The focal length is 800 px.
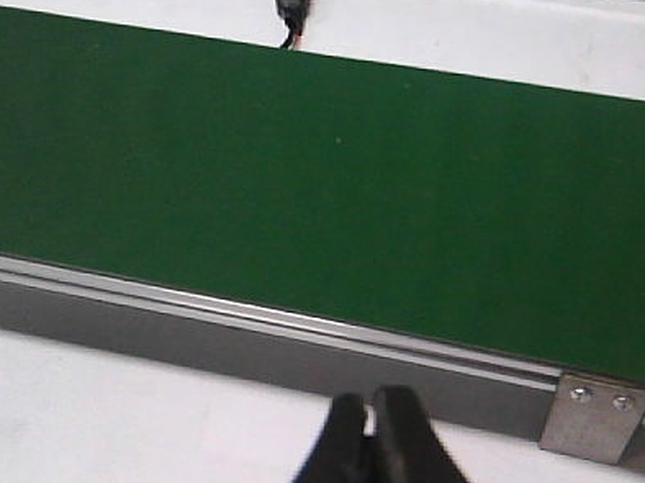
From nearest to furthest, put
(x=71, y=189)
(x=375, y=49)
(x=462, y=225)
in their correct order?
(x=462, y=225) → (x=71, y=189) → (x=375, y=49)

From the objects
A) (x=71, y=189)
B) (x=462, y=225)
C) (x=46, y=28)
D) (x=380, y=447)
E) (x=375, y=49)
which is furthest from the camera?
(x=375, y=49)

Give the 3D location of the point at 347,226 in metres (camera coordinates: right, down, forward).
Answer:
(0.011, -0.006, 0.341)

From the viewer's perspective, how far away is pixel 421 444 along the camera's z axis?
9.5 cm

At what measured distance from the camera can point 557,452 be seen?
347mm

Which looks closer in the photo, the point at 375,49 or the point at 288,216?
the point at 288,216

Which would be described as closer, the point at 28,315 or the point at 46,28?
the point at 28,315

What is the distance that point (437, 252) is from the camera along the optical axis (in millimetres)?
330

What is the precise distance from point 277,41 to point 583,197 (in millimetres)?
250

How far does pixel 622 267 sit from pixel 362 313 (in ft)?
0.350

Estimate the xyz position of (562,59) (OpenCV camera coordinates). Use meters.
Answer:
(0.148, -0.112, 0.489)

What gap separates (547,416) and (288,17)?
310mm

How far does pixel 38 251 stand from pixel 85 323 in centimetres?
4.6

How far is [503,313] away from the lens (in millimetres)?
311

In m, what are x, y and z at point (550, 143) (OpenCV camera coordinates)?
(0.103, -0.044, 0.360)

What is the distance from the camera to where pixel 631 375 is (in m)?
0.291

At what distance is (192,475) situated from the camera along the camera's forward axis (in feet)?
1.167

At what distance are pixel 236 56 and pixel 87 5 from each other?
0.195 m

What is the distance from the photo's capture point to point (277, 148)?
36.9 cm

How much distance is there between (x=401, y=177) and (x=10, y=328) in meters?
0.204

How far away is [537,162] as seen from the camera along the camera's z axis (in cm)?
35.4

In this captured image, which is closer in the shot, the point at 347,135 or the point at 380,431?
the point at 380,431

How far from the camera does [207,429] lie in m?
0.368
